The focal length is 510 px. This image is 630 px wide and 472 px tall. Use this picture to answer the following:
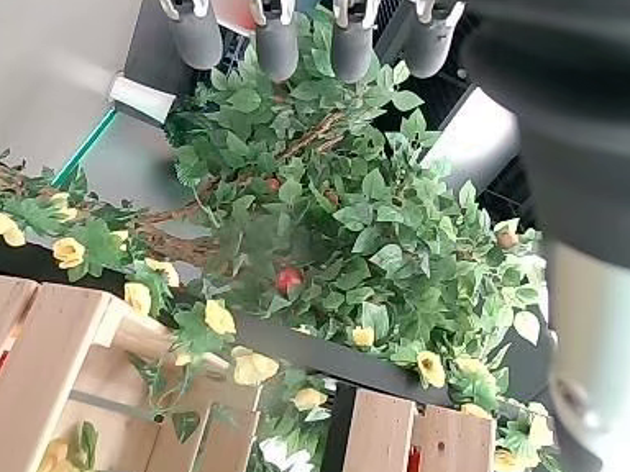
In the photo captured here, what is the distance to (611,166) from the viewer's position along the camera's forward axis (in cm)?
7.3

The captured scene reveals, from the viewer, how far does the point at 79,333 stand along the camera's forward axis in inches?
17.17

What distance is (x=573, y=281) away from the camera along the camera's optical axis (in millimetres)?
98

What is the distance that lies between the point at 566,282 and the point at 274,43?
141mm

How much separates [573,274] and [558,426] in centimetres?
7.8

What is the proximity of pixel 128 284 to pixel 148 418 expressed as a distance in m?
0.293

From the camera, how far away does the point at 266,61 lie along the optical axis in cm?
20.8

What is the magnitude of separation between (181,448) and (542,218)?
2.364 ft

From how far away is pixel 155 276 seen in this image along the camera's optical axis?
1.872 ft

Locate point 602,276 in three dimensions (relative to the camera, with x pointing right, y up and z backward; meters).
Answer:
(0.052, -0.007, -0.091)

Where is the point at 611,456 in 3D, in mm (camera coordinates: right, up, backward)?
(80, -60, -139)

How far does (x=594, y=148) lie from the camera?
0.072m

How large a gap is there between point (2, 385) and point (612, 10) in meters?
0.486

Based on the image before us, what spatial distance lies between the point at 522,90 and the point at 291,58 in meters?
0.145

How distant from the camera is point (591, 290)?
0.096 metres

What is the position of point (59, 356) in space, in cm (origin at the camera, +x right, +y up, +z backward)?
(-20.6, -9.7, -42.8)

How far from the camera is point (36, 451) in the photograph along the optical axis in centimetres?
39.8

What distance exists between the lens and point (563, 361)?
123 mm
